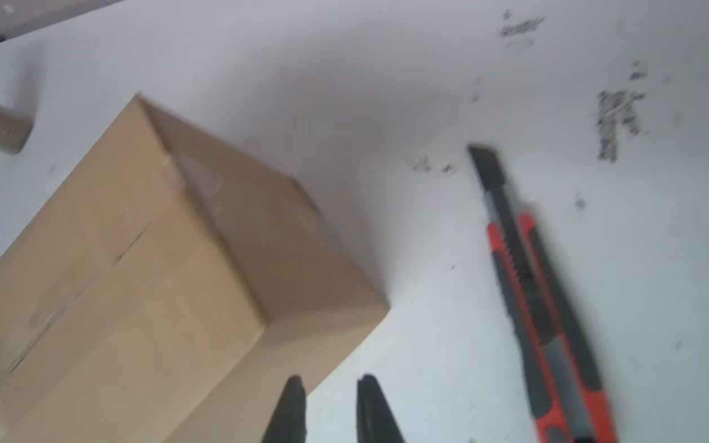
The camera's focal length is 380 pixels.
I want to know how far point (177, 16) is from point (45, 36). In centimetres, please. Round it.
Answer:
approx 27 centimetres
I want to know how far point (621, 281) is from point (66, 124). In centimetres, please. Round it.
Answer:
approx 59 centimetres
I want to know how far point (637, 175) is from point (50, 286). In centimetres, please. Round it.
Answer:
approx 33 centimetres
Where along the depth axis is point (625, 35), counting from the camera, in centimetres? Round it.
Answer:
Maybe 26 centimetres.
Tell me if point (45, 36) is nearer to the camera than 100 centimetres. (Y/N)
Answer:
Y.
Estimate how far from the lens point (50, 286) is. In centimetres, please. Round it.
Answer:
Maybe 17 centimetres.
